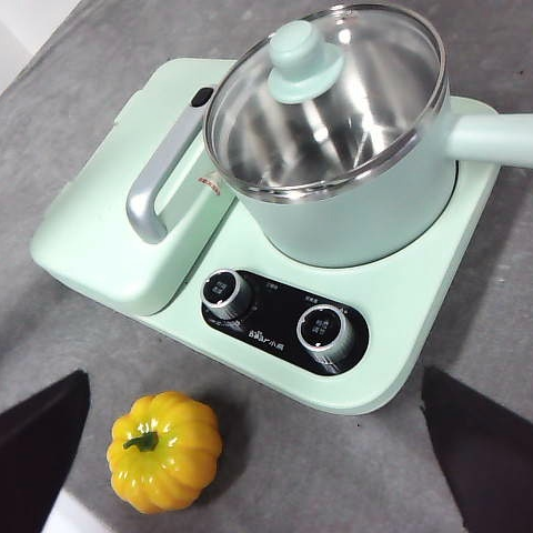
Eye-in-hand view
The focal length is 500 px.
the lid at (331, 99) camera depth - 30 centimeters
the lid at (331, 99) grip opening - 10 centimeters
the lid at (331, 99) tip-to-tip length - 15 centimeters
